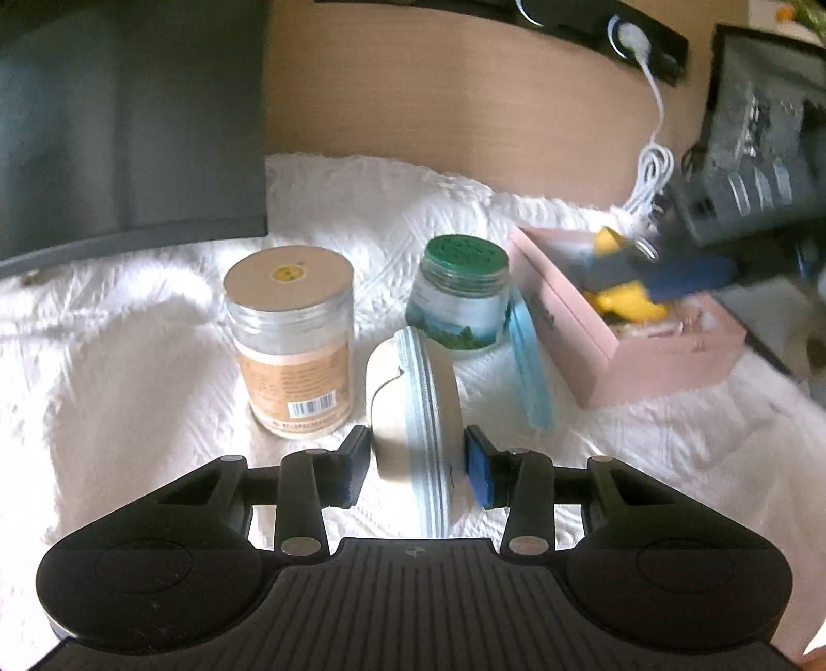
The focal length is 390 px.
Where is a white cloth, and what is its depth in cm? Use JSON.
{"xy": [122, 387], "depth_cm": 22.4}
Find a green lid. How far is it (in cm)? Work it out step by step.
Position in the image: (469, 255)
Opposite edges: (426, 247), (508, 261)
Apparent size = √((508 − 426)² + (261 − 247)²) = 83 px
Actual size ≈ 6.4 cm
Depth = focal length × actual size / apparent size = 390 × 6.4 / 83 = 30.1 cm
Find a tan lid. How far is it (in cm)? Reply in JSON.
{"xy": [279, 278], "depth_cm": 20.1}
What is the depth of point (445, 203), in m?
0.39
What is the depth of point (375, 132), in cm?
36.4
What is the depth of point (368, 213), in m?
0.36
